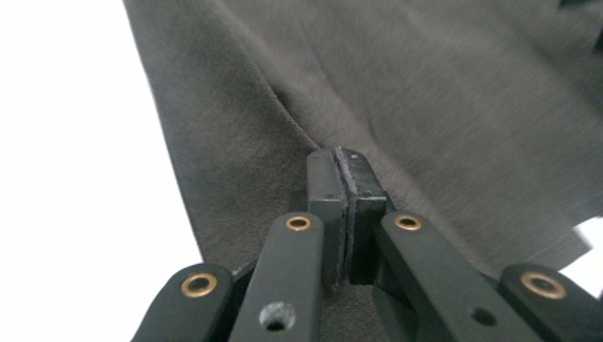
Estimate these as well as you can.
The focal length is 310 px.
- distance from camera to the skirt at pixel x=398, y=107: 164 millimetres.
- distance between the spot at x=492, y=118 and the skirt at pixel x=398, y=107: 53 millimetres.
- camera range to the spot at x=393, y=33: 176 millimetres.
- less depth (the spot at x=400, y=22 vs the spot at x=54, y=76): The spot at x=54, y=76.
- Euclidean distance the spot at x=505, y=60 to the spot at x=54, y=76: 248 millimetres.
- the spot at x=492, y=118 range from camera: 167 millimetres.
